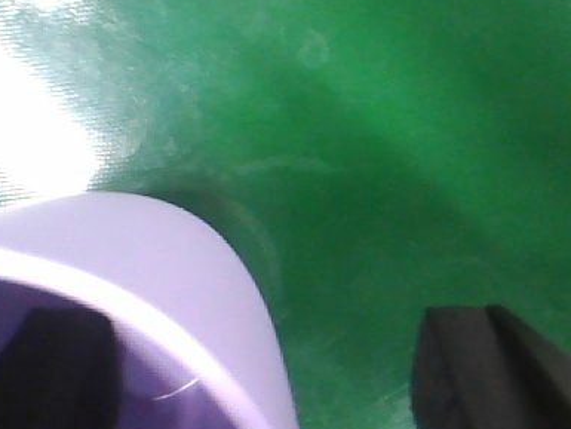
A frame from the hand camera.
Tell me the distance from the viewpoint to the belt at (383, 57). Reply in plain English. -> Roughly 16.9 centimeters.
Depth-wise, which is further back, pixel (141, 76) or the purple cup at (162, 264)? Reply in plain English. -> pixel (141, 76)
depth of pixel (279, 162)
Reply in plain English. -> About 17.3 centimeters from the camera.
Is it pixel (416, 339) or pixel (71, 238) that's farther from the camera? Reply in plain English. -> Pixel (416, 339) is the farther one.
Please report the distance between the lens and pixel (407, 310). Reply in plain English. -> It's 18.1 centimeters away.
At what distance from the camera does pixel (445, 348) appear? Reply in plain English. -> About 10.3 centimeters.
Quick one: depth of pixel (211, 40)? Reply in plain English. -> It's roughly 16.7 centimeters from the lens.
